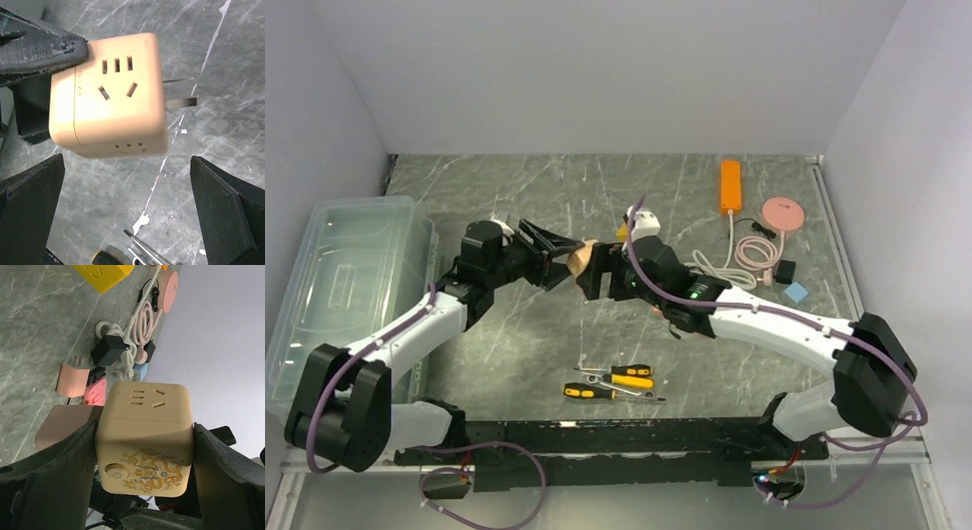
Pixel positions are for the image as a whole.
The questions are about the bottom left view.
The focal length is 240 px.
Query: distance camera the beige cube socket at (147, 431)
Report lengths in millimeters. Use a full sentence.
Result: The distance from the camera to the beige cube socket at (147, 431) is 133 millimeters.
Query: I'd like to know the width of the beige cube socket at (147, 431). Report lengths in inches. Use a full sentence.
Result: The real-world width of the beige cube socket at (147, 431) is close to 2.1 inches.
